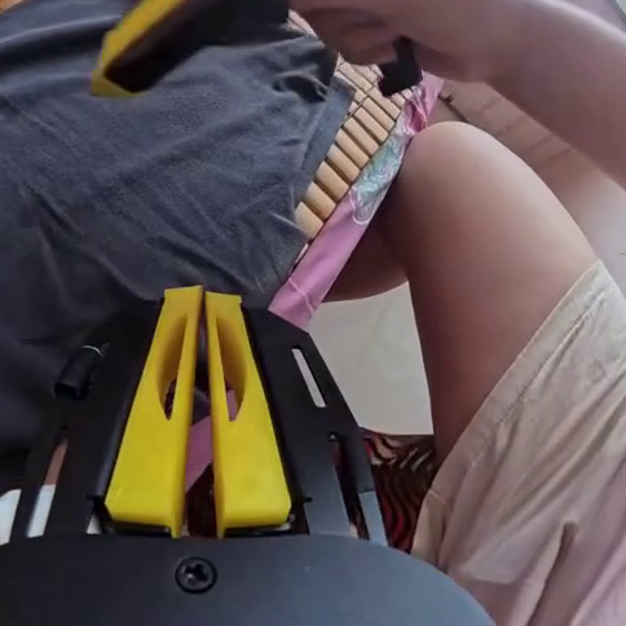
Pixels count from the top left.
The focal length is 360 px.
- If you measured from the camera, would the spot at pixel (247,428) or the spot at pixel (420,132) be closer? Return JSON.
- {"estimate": "spot at pixel (247,428)"}
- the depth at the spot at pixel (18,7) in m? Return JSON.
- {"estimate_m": 0.157}
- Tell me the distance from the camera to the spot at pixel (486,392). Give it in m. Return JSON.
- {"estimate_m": 0.259}
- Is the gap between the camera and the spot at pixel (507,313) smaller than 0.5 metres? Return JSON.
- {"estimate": true}
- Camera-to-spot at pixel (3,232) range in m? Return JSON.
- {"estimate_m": 0.143}
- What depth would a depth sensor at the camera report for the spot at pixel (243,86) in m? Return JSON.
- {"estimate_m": 0.239}
